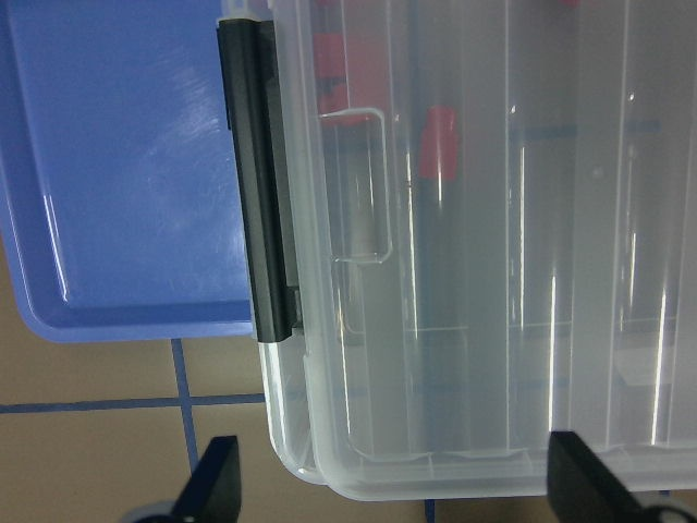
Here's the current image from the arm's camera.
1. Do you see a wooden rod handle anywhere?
no
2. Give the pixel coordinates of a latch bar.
(254, 185)
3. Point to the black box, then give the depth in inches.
This photo doesn't show any black box.
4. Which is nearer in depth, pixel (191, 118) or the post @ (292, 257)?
I can't tell, because I don't see any post.
